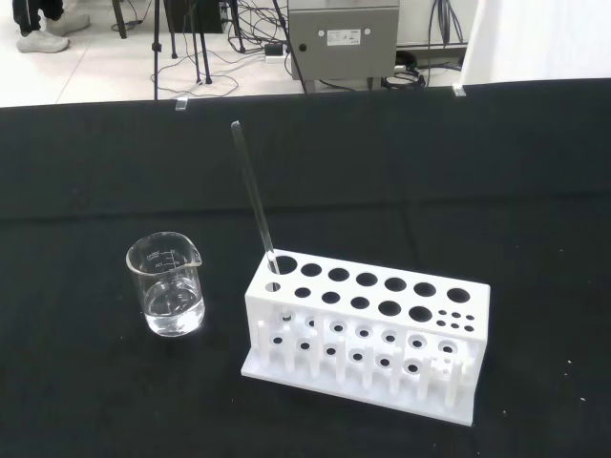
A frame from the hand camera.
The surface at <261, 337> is 3 cm above the tabletop.
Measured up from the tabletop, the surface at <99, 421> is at 0 cm.
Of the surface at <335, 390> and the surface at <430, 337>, the surface at <430, 337> is higher.
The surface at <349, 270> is 9 cm above the tabletop.
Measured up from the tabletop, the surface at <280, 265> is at 8 cm.
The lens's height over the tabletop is 50 cm.
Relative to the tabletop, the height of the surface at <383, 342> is 6 cm.
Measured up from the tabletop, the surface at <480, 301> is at 9 cm.
